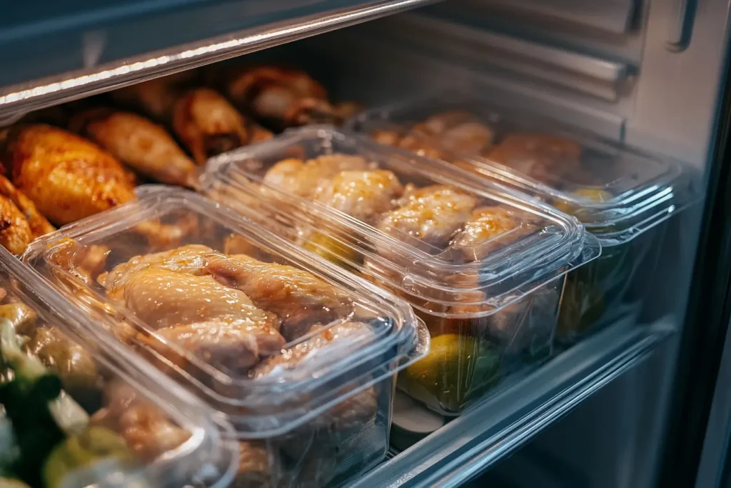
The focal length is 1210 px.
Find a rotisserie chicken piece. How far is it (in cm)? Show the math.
Position in the image: (185, 299)
Endpoints: (108, 289), (277, 318)
Apparent size = sqrt((277 - 108)^2 + (318 - 289)^2) = 171 px
Actual size ≈ 7.3 cm
Depth = focal length * actual size / apparent size = 1210 * 7.3 / 171 = 51.7 cm
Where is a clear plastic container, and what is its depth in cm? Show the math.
Position in the image: (417, 246)
Endpoints: (239, 150), (555, 326)
Apparent size = sqrt((555 - 239)^2 + (326 - 150)^2) = 362 px
Actual size ≈ 18.0 cm
Depth = focal length * actual size / apparent size = 1210 * 18.0 / 362 = 60.2 cm
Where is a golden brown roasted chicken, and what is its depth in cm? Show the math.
Position in the image: (283, 96)
Endpoints: (226, 82), (353, 114)
Apparent size = sqrt((353 - 226)^2 + (114 - 82)^2) = 131 px
Actual size ≈ 8.1 cm
Depth = focal length * actual size / apparent size = 1210 * 8.1 / 131 = 74.8 cm
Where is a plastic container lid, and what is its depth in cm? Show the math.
Position in the image: (231, 306)
Endpoints: (47, 236), (395, 371)
Apparent size = sqrt((395 - 47)^2 + (371 - 236)^2) = 373 px
Actual size ≈ 16.2 cm
Depth = focal length * actual size / apparent size = 1210 * 16.2 / 373 = 52.6 cm
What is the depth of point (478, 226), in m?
0.60
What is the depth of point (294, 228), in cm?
61.6
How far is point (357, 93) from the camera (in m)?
0.84
